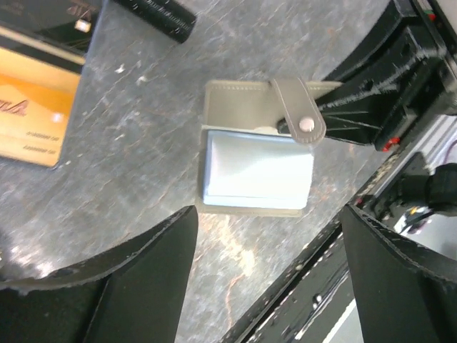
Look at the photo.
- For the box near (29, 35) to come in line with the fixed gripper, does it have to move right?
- Yes
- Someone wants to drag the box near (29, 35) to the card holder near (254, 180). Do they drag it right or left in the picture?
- Right
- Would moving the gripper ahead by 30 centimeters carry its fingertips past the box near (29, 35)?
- Yes
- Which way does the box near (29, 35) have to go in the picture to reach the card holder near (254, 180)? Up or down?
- Down
